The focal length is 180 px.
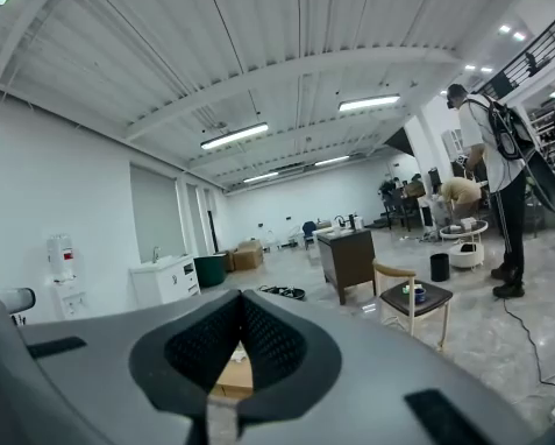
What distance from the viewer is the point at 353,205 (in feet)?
17.211

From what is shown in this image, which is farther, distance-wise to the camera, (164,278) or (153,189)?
(153,189)

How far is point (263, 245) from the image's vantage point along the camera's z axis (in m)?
5.399

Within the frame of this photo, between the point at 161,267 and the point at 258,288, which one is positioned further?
the point at 258,288

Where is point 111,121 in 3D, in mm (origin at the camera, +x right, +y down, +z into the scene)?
(-2251, -1366, 1499)

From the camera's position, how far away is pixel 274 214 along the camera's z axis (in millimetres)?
5252

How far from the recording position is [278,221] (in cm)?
529.6

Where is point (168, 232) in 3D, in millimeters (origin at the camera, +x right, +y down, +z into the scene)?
(-2176, 241, 3095)

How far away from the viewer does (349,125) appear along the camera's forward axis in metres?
3.612

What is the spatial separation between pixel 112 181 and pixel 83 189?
49.7cm

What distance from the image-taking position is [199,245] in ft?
14.035

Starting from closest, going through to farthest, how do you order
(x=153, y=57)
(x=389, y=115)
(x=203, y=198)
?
1. (x=153, y=57)
2. (x=389, y=115)
3. (x=203, y=198)

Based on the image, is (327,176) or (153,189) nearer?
(153,189)

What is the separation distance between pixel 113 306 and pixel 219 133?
3.243 meters

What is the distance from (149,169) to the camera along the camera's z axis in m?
2.654

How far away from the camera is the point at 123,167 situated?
76.39 inches

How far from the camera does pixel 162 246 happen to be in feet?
9.310

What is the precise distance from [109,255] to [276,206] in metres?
4.268

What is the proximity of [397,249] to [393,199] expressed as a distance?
2390mm

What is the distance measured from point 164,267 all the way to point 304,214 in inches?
160.41

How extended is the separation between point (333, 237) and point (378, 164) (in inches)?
178.16

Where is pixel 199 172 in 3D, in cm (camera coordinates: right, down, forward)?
(-205.8, -131.1, 422.3)

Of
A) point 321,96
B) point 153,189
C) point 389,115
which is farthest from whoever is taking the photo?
point 389,115
